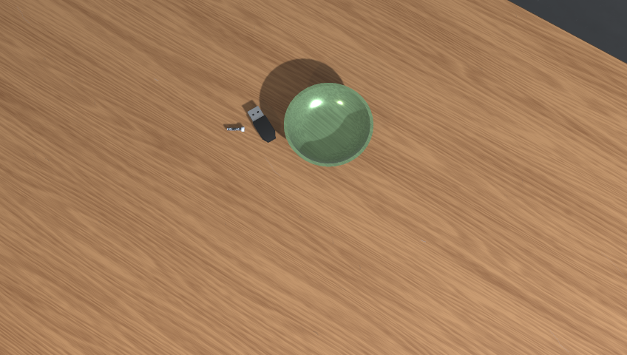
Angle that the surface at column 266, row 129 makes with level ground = 0 deg
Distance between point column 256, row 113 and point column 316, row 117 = 6 centimeters
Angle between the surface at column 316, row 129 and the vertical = 90 deg
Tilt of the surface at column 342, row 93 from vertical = 29 deg
